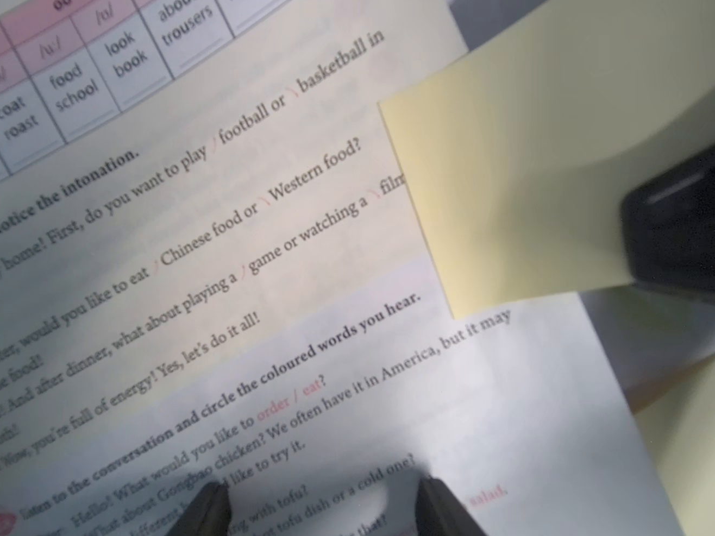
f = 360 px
(1) What depth would a depth sensor at the camera report for the surface at (574,126)?
Solution: Roughly 0.09 meters.
(2) Could you tell me how far apart the surface at (432,135) and the pale yellow sticky note near (518,184) really are?
Solution: I'd say 0.02 meters.
(3) Where along the depth axis is the surface at (332,320), counting from the camera?
Solution: That's 0.09 meters.
(4) What distance is the pale yellow sticky note near (518,184) from the camera at?
Solution: About 0.09 meters from the camera.
(5) Quick one: depth of the surface at (432,135)?
Solution: Roughly 0.09 meters.
